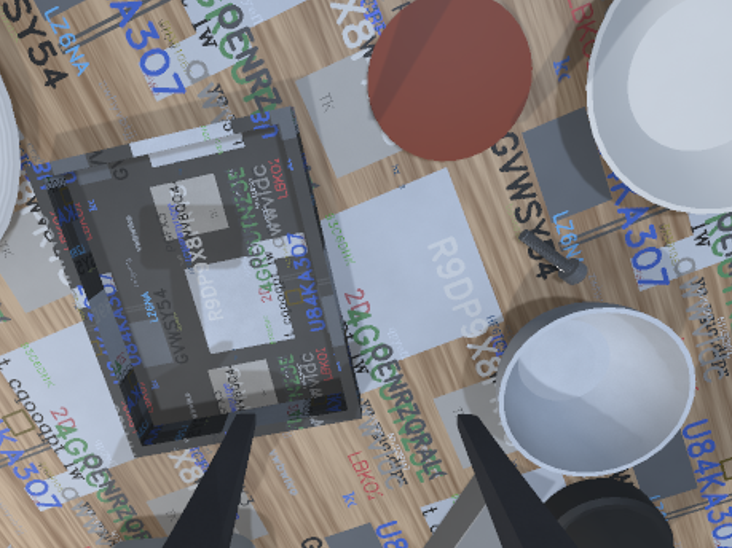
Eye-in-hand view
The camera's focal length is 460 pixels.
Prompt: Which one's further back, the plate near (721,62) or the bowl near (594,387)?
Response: bowl

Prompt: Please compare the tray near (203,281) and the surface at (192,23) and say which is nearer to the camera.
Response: surface at (192,23)

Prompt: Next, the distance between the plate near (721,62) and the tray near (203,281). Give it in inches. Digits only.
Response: 12.8

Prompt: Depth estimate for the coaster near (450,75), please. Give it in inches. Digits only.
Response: 10.1

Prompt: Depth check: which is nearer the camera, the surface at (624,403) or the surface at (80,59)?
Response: surface at (80,59)

